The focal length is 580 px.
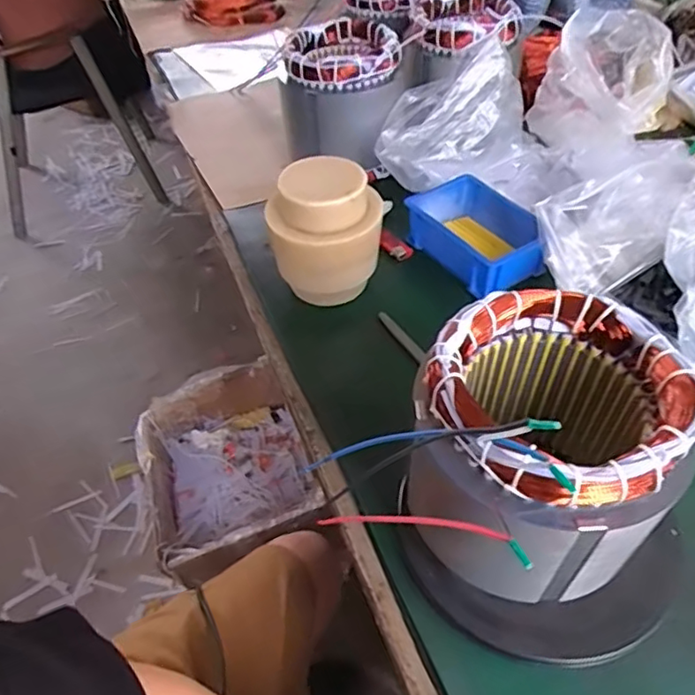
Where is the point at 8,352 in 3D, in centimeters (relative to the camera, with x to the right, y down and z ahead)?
(-102.7, 1.7, 175.1)

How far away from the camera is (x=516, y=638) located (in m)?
0.380

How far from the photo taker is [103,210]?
2.209m

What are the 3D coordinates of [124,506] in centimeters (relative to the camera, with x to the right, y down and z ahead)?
(-51.8, 37.0, 134.1)

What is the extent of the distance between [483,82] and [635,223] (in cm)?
22.8

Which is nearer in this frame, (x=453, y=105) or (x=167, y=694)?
(x=167, y=694)

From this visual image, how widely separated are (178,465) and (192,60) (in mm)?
819

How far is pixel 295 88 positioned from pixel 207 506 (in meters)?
0.802

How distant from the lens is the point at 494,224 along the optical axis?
0.713 meters

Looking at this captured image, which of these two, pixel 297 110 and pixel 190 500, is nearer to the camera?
pixel 297 110

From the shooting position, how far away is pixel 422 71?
77.5 centimetres

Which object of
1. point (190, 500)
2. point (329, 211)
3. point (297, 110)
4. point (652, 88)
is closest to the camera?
point (329, 211)

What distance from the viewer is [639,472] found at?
0.914 ft

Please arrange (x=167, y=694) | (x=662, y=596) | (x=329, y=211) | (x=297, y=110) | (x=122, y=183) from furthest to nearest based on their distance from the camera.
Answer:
(x=122, y=183) → (x=297, y=110) → (x=329, y=211) → (x=662, y=596) → (x=167, y=694)

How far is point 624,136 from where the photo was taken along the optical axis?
2.176ft

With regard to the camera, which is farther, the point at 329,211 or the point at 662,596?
the point at 329,211

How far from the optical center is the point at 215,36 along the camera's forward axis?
3.949ft

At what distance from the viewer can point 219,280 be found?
1871mm

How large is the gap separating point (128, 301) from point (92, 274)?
330 millimetres

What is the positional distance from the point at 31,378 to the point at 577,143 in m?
1.574

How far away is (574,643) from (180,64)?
1128 mm

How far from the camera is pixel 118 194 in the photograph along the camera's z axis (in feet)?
7.447

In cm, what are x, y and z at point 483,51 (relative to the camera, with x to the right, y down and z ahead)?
(15.2, -33.2, 66.8)
